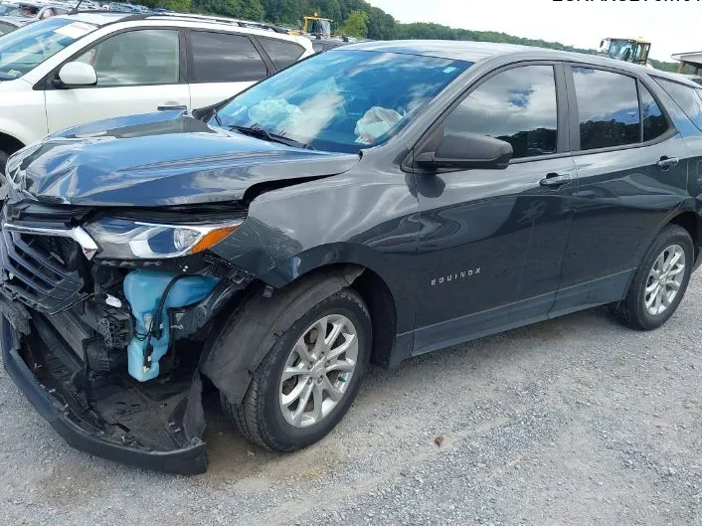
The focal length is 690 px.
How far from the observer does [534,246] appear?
12.5 ft

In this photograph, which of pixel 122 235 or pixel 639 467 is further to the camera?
pixel 639 467

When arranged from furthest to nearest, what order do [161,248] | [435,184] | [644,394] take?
[644,394], [435,184], [161,248]

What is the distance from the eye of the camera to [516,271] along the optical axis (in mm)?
3792

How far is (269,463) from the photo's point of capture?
10.2 feet

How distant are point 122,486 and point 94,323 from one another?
2.31 feet

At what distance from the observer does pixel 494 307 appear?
3.80 m

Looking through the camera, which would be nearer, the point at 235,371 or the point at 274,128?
the point at 235,371

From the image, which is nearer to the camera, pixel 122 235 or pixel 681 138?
pixel 122 235

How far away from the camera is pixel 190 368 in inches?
118

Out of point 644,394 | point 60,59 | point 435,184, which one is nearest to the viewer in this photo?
point 435,184

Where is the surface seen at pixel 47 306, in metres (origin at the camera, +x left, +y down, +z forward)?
(1.20, 0.17, 2.73)

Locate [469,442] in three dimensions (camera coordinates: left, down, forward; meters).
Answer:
(-0.60, 0.91, 3.44)

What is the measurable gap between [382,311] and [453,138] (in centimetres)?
88

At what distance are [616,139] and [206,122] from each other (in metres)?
2.51

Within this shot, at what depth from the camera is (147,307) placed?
2.65 meters

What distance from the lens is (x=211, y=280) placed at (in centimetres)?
272

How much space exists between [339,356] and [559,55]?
2.29 m

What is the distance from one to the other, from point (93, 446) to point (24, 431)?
0.67 m

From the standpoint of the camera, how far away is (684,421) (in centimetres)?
388

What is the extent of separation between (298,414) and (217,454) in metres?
0.42

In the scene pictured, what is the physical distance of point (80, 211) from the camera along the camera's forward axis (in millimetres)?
2701

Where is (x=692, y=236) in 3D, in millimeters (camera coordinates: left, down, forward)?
(-2578, -202, 5189)
